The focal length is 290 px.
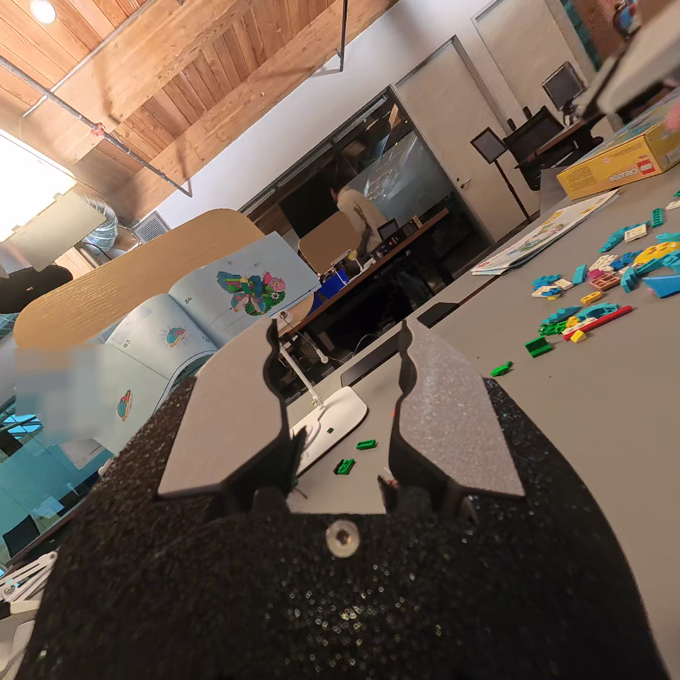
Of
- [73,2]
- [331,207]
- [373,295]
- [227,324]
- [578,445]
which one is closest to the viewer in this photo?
[578,445]

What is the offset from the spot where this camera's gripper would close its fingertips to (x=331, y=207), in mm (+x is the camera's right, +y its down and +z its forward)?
(-48, -746, 1484)

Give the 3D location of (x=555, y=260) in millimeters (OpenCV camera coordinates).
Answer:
(292, -108, 386)

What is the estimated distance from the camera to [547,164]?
2311 millimetres

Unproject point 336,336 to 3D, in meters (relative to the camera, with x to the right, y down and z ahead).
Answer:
(-0.021, -0.021, 2.012)

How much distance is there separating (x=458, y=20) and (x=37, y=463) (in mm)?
7717

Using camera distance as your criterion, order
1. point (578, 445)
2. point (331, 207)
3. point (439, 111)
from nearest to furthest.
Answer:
point (578, 445) → point (331, 207) → point (439, 111)

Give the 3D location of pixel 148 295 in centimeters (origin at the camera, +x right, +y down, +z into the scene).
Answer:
(-26.6, -6.1, 39.7)

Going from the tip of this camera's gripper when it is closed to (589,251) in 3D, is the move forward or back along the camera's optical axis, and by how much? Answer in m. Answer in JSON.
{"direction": "forward", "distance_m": 0.199}

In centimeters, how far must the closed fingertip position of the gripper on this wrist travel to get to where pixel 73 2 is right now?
340.0

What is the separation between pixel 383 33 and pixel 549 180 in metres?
2.95

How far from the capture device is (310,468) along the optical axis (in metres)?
0.34

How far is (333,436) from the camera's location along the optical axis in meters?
0.37

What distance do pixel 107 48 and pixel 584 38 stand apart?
17.056 ft

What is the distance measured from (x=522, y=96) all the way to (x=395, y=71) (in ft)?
5.50

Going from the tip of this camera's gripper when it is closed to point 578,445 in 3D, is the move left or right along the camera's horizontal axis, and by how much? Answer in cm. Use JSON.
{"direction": "right", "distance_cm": 13.3}

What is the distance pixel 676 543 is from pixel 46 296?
0.59m

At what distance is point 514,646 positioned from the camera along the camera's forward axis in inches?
1.53

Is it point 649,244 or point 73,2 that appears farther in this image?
point 73,2

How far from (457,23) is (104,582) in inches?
212.41

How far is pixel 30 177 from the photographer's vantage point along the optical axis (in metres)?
0.49

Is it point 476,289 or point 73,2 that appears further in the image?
point 73,2

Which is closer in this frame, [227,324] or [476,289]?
[227,324]

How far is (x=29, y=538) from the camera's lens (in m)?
2.97

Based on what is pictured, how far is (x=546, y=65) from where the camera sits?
361.3cm

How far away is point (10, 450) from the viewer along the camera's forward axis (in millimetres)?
3896

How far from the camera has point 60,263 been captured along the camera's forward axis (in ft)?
7.93
